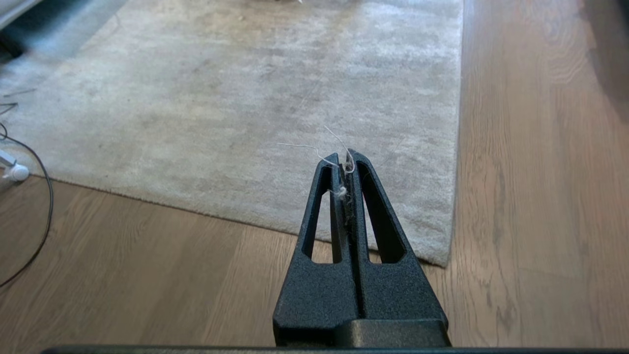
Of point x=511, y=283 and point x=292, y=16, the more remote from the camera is point x=292, y=16.
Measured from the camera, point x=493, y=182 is 81.3 cm away.
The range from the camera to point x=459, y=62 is 105.0 cm.
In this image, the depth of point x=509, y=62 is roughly 103.9 cm.
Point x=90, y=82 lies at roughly 112.8 cm from the camera.
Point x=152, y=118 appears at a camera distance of 101.3 cm.
